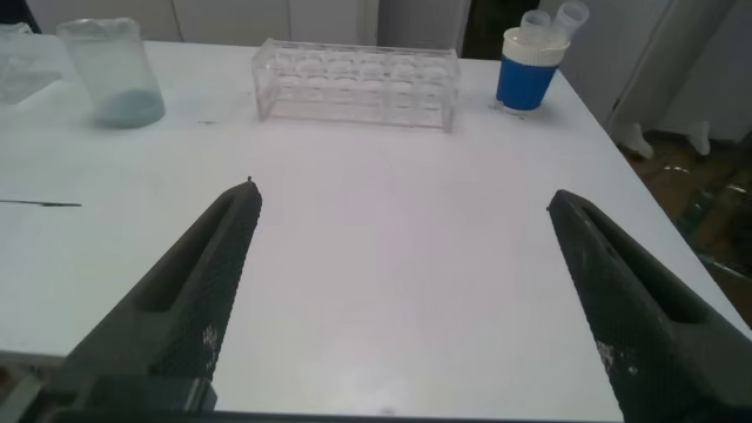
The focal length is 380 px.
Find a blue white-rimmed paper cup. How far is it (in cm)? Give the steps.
Pixel: (529, 62)
Edge pixels: (515, 112), (534, 47)
Span in pixels = sqrt((534 - 515)^2 + (112 - 47)^2) = 68 px
Physical span ≈ 8.3 cm
Distance = focal length * physical span / span in pixels = 380 * 8.3 / 68 = 46.4 cm
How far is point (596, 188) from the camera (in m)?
0.393
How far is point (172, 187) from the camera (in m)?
0.371
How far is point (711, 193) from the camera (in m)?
0.954
